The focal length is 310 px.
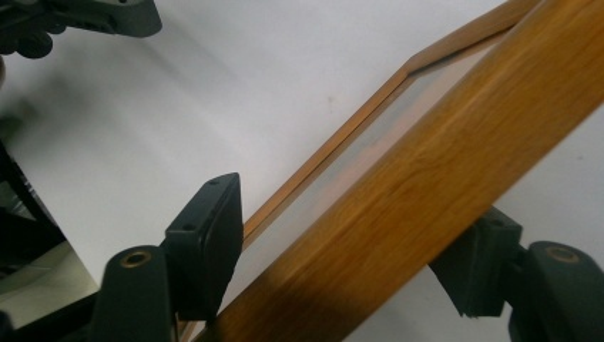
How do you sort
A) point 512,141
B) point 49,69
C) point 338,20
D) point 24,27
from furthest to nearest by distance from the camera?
point 49,69 → point 338,20 → point 24,27 → point 512,141

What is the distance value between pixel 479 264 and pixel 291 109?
15.2 centimetres

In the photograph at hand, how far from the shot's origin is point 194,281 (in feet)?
0.223

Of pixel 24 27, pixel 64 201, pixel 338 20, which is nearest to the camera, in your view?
pixel 24 27

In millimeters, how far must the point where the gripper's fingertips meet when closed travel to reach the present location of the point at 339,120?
87

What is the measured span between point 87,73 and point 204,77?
112 mm

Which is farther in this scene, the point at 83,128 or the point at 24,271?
the point at 24,271

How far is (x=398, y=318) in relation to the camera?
0.162 meters

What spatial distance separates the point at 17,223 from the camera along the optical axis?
0.369m

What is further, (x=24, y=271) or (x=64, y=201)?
(x=24, y=271)

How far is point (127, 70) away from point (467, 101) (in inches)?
10.31

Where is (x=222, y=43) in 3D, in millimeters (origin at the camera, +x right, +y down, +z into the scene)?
(-57, -92, 223)

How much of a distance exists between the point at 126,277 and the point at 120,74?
0.236 metres

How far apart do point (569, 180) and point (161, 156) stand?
24.2cm

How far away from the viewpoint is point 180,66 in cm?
23.0

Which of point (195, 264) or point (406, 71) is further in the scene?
point (406, 71)

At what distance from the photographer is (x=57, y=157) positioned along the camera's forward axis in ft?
0.816

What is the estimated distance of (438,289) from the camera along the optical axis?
16.0 centimetres

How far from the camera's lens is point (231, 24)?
0.224 metres

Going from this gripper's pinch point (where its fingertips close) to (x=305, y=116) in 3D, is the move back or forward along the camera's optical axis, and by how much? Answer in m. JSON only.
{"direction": "forward", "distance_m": 0.084}

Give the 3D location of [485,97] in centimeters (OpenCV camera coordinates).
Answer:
(3.0, -1.2, 5.1)

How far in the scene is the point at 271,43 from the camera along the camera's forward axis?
0.212 meters

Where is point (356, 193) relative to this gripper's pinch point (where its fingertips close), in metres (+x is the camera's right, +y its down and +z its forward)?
(0.002, -0.002, -0.054)

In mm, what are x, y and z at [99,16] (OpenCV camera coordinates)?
(-95, -72, 143)

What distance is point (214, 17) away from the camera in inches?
9.03

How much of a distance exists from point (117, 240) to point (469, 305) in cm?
22.6

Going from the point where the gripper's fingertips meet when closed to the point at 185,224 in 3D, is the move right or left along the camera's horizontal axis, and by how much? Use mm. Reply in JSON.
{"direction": "left", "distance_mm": 35}
